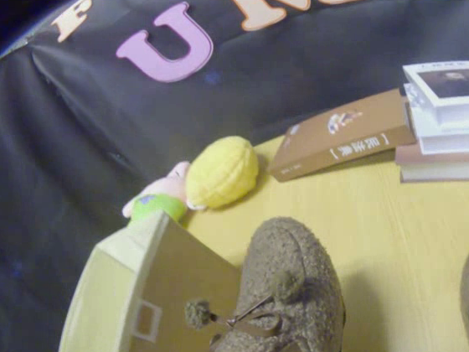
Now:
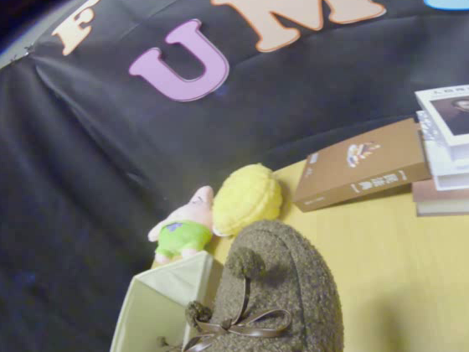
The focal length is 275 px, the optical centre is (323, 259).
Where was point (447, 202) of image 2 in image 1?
[434, 167]
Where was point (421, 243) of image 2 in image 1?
[404, 211]
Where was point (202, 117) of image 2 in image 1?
[184, 96]
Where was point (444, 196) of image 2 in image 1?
[430, 160]
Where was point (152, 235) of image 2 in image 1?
[127, 211]
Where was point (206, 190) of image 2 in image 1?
[183, 165]
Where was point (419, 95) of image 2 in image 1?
[406, 68]
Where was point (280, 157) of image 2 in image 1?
[261, 134]
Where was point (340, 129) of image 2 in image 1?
[324, 106]
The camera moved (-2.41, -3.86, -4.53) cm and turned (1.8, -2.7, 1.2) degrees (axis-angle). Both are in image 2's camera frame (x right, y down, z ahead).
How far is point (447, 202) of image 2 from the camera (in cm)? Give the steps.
Same point in image 1: (434, 167)
Lens distortion: too large to triangulate
Depth by eye ≈ 38.5 cm
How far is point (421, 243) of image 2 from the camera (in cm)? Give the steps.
Same point in image 1: (404, 211)
Lens distortion: too large to triangulate
Depth by eye ≈ 40.4 cm
